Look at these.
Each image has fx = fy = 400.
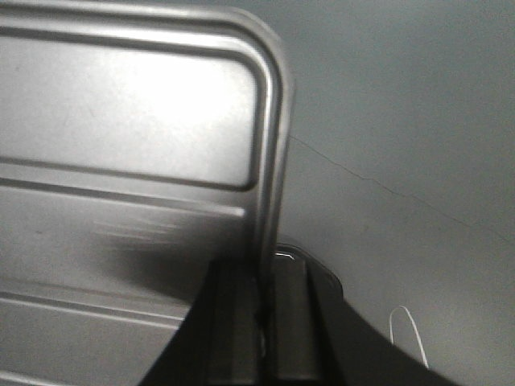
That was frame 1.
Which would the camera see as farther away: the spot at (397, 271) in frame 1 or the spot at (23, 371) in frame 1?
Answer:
The spot at (397, 271) in frame 1
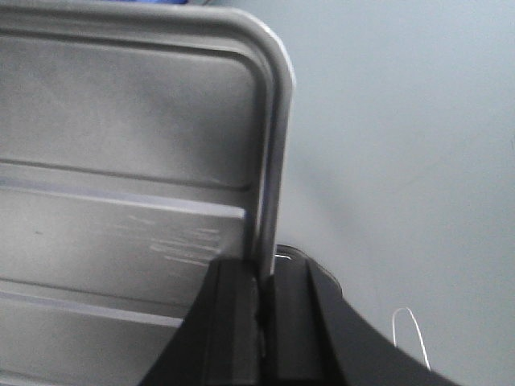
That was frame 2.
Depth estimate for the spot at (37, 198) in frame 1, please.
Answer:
Approximately 11.5 cm
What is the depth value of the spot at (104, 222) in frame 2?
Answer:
Approximately 11.4 cm
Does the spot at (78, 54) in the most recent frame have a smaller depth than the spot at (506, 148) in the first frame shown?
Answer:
Yes
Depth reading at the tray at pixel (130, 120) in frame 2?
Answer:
Approximately 11.0 cm
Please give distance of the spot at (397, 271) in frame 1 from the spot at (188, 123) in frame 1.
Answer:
Approximately 96.0 cm
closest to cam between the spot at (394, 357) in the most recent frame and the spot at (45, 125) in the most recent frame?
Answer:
The spot at (394, 357) in the most recent frame
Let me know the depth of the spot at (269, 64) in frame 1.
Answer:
Approximately 9.9 cm
